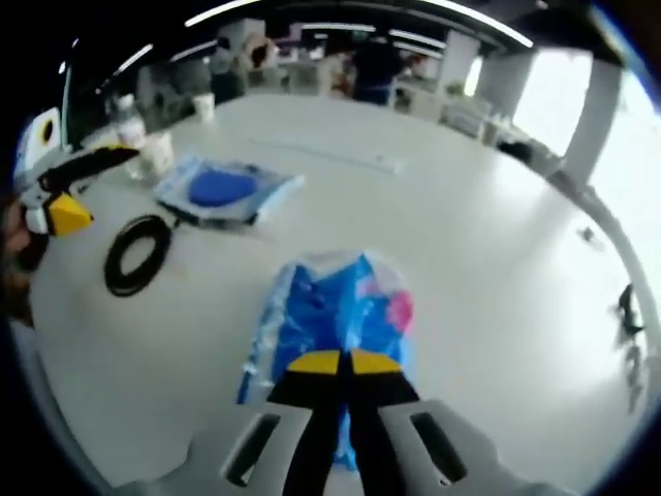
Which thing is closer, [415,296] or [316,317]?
[316,317]

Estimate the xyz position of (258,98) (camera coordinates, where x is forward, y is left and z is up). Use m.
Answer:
(0.730, 0.351, 0.659)

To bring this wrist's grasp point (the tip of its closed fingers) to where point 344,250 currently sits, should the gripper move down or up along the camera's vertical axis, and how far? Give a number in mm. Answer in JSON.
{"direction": "up", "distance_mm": 56}

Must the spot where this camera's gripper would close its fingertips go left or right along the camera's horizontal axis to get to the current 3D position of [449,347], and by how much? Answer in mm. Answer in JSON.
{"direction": "right", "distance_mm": 85}

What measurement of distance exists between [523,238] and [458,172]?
20.2 centimetres

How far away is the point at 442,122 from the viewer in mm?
2309

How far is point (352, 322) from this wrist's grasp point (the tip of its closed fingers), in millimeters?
17

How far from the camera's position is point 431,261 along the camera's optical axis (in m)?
0.226

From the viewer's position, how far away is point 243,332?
0.153 m

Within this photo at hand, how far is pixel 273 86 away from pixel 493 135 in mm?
2878

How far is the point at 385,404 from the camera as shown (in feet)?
0.204

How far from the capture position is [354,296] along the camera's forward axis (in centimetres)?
12.8

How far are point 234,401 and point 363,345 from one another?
0.102 metres

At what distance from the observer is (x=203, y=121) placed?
50.8cm

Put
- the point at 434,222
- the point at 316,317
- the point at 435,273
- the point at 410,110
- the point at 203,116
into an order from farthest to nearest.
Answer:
the point at 410,110
the point at 203,116
the point at 434,222
the point at 435,273
the point at 316,317

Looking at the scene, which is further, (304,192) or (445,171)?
(445,171)

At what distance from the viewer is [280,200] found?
10.29 inches

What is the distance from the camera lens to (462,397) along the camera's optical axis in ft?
0.433

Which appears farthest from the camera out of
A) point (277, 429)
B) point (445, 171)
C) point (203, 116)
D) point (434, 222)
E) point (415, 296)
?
point (203, 116)

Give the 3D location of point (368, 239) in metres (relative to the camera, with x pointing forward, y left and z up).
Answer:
(0.236, -0.030, 0.013)

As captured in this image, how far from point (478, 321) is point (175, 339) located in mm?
282

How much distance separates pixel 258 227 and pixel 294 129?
13.22 inches

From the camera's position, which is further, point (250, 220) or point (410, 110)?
point (410, 110)

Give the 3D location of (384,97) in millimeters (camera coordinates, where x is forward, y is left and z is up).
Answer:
(1888, -475, 1643)

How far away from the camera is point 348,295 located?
129 mm

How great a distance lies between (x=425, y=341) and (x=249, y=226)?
0.210 metres

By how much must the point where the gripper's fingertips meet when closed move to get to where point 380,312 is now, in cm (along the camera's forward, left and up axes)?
(0.9, -1.5, 1.6)
